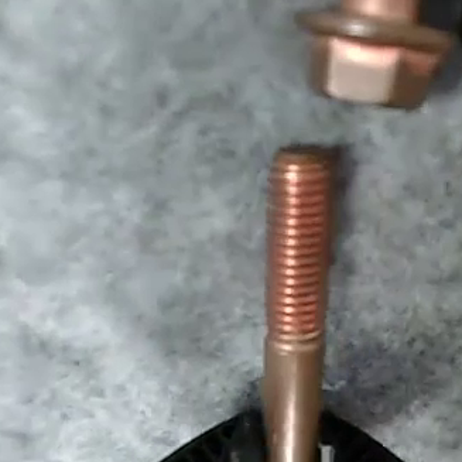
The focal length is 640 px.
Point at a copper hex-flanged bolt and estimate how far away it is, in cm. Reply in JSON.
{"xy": [376, 57], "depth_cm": 8.2}
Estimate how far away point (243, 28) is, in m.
0.09
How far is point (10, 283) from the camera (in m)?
0.11
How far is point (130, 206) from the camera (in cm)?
10.1
